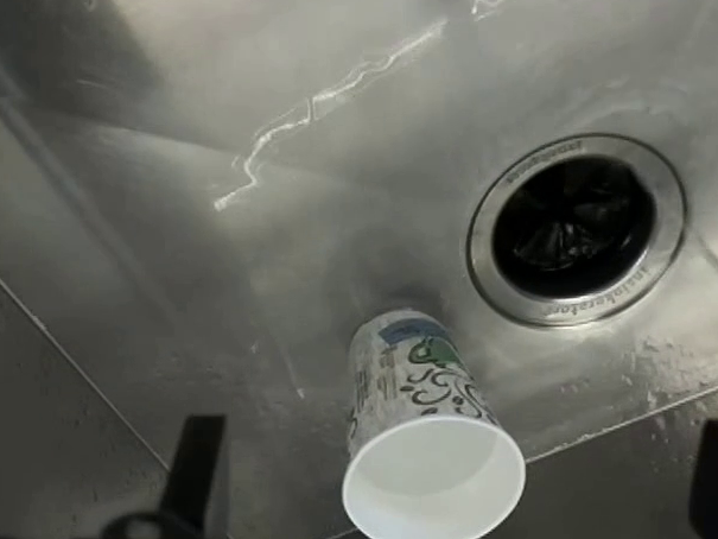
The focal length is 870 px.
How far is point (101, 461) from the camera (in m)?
0.48
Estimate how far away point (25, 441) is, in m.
0.43
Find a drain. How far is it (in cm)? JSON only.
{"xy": [576, 233], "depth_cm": 47.3}
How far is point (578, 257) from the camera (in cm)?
48.2
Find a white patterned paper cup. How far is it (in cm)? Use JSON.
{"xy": [433, 482], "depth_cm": 43.2}
